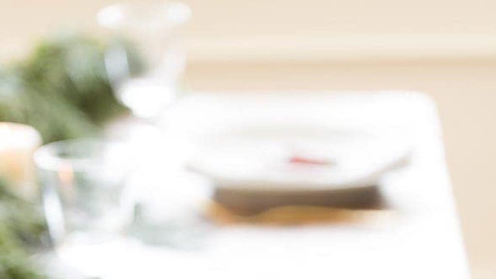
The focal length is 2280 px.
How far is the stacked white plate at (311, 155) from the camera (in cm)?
264.5
